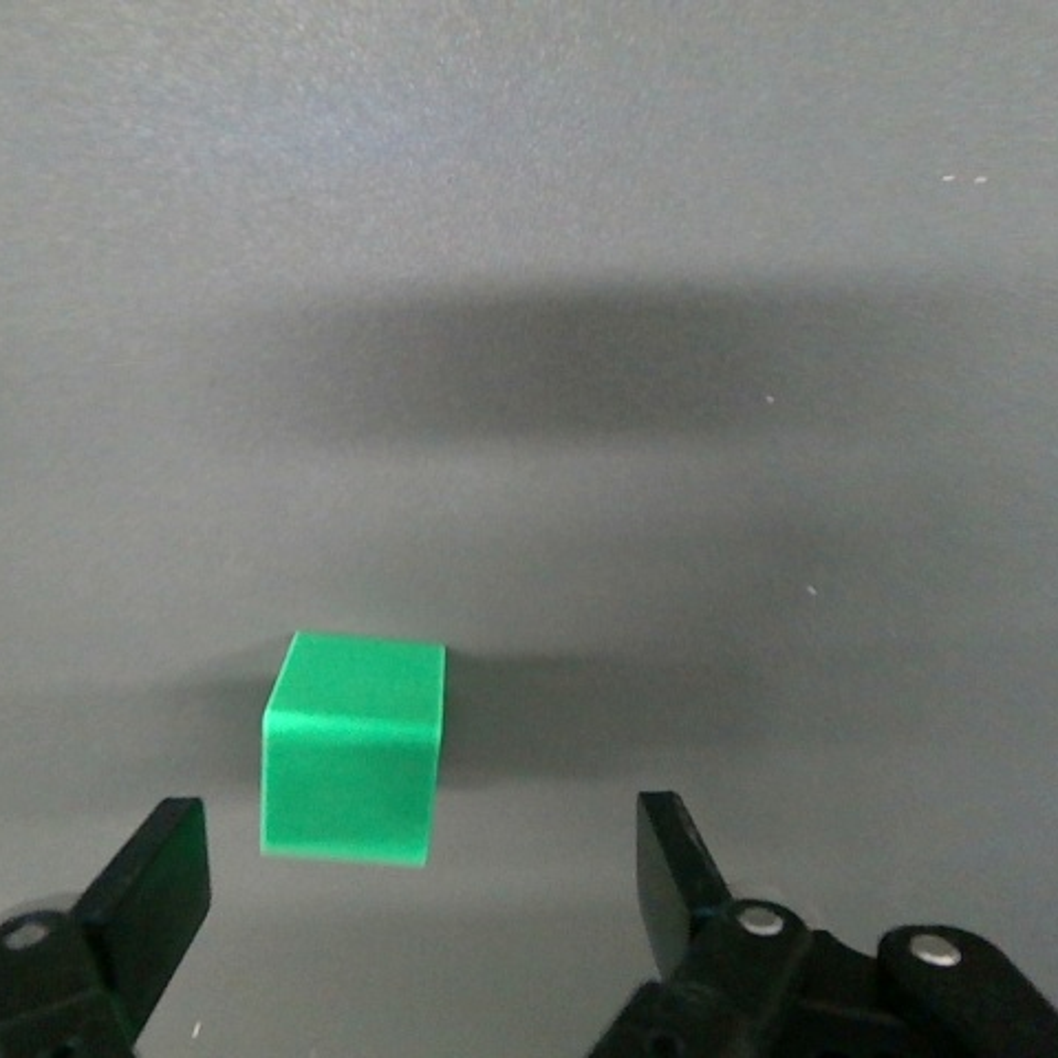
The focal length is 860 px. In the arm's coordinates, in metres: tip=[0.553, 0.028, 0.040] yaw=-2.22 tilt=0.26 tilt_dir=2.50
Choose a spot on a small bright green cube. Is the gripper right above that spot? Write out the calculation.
Small bright green cube: at (351, 728)
Where the gripper would land: (428, 818)
Error right in the picture ≈ -0.014 m
Error up in the picture ≈ 0.022 m
Picture right, in the arm's axes = (cos(yaw), sin(yaw)) = (cos(-2.22), sin(-2.22)) = (-0.605, -0.797)
Picture up, in the arm's axes = (-sin(yaw), cos(yaw)) = (0.797, -0.605)
Move = error right × picture right + error up × picture up = -0.014 × (-0.605, -0.797) + 0.022 × (0.797, -0.605) = (0.026, -0.002) m
Target = tip + move = (0.553, 0.028) + (0.026, -0.002) = (0.579, 0.026) m
Length of the move = √(0.026² + (-0.002)²) = 0.026 m
Lined up (within 0.02 m)? 0.026 ≥ 0.02, so no
